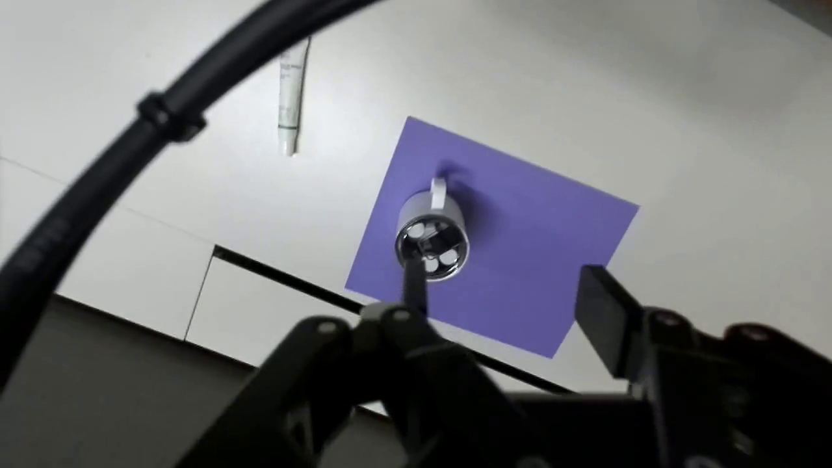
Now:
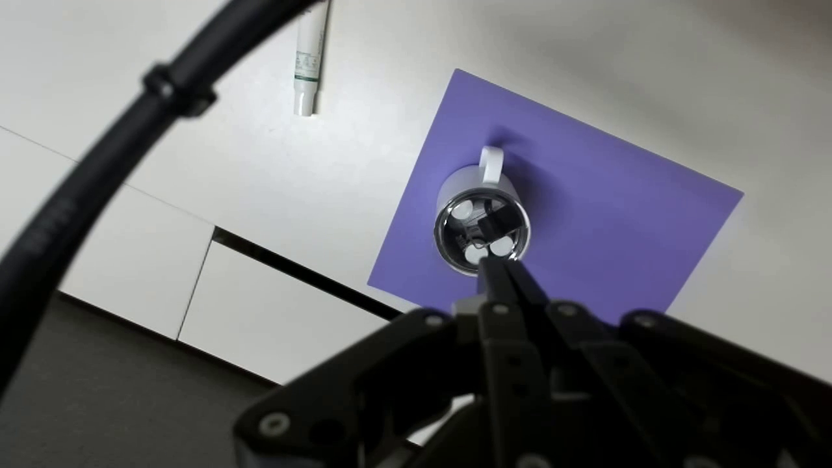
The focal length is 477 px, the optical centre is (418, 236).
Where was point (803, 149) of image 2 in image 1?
[682, 173]
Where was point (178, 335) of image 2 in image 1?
[185, 336]
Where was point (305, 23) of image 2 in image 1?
[285, 85]
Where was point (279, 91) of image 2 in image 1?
[266, 136]
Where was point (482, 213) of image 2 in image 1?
[433, 231]
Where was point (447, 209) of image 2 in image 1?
[405, 230]
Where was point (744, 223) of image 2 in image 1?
[642, 231]
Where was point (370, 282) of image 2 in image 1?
[347, 286]
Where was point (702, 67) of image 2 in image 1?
[600, 112]
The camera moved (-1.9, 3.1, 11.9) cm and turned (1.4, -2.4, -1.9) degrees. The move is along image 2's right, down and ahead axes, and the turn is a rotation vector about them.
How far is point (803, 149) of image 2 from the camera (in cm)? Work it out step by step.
Same point in image 1: (682, 173)
Lens distortion: small
Corrected for the turn = (682, 173) rotated by (-1.4, 2.4, 1.9) degrees = (710, 193)
Disparity in x = 710 − 803 = -93 px
Pixels from centre = 710 − 418 = 292 px
Depth = (focal length × move right − pixels from centre × move ahead) ÷ disparity = (477 × (-1.9) − 292 × 11.9) ÷ (-93) = (-906.3 − 3474.8) ÷ (-93) = -4381.1 ÷ (-93) = 47.1 cm
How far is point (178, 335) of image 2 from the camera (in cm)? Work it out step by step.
Same point in image 1: (185, 336)
Lens distortion: small
Corrected for the turn = (185, 336) rotated by (-1.4, 2.4, 1.9) degrees = (205, 339)
Disparity in x = 205 − 178 = 27 px
Pixels from centre = 205 − 418 = -213 px
Depth = (focal length × move right − pixels from centre × move ahead) ÷ disparity = (477 × (-1.9) − (-213) × 11.9) ÷ 27 = (-906.3 − (-2534.7)) ÷ 27 = 1628.4 ÷ 27 = 60.3 cm
